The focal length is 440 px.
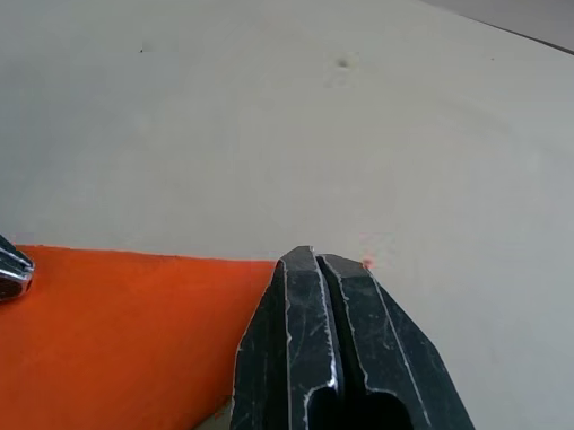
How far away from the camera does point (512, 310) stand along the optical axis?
10.6 cm

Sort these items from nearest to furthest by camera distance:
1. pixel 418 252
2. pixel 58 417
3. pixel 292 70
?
pixel 58 417, pixel 418 252, pixel 292 70

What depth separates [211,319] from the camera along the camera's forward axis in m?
0.096

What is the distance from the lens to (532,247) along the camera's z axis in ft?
0.388

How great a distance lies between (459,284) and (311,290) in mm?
53

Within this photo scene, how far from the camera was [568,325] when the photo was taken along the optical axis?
0.105 meters

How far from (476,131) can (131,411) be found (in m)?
0.128

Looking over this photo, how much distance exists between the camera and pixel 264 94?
5.94 inches

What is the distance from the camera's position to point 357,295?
0.072 metres

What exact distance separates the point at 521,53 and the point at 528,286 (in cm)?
10.8

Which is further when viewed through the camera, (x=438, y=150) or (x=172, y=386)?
(x=438, y=150)

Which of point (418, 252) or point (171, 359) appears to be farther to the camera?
point (418, 252)

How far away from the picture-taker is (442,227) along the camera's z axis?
121mm

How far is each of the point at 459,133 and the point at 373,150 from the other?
0.031 metres

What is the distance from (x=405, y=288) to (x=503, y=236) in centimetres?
3.4

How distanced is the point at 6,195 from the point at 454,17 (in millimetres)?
180

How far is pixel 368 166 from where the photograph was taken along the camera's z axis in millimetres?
133

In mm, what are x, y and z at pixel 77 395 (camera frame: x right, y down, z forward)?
(-43, 37, 90)

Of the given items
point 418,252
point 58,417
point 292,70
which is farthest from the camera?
point 292,70

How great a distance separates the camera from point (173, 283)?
104 mm

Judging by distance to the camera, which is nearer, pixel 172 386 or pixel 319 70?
pixel 172 386

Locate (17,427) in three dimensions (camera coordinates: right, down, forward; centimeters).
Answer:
(-5.3, 4.1, 8.6)

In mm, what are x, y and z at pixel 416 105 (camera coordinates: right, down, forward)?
(44, -37, 150)
